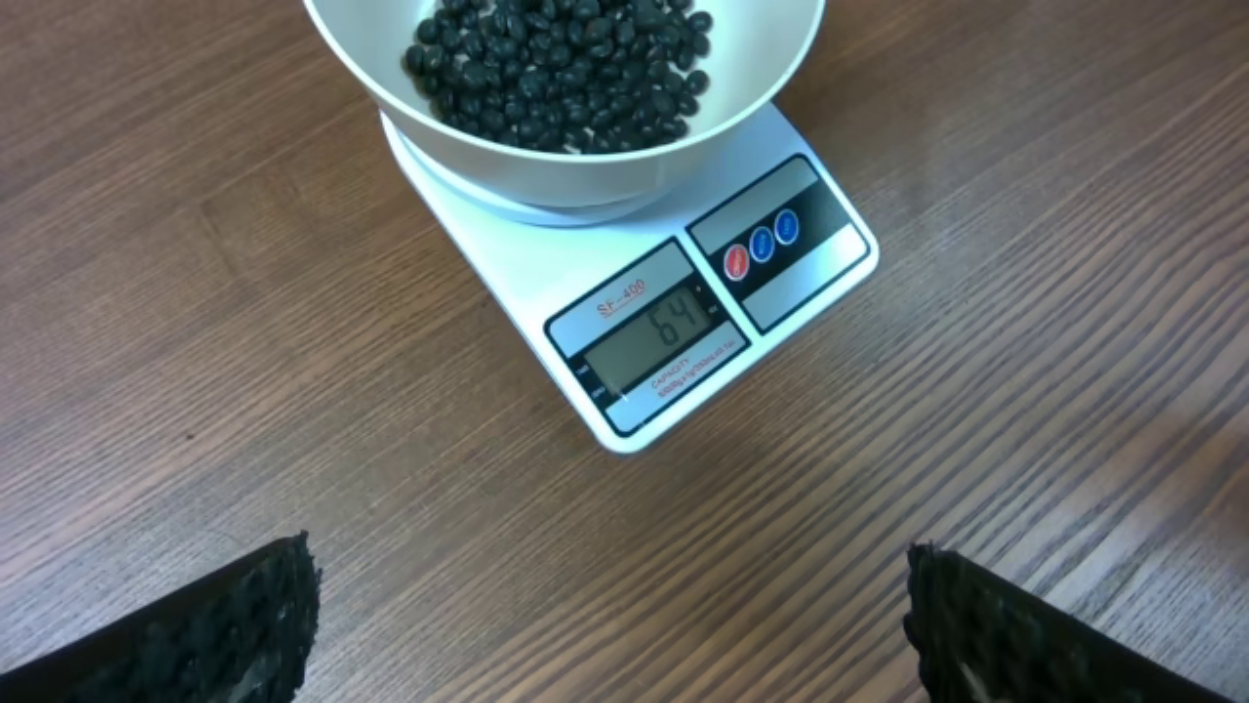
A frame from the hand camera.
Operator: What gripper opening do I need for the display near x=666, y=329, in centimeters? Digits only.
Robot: 1.9
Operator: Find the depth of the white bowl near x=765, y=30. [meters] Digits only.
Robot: 0.229
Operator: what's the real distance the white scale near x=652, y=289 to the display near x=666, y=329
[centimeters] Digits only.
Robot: 1.7
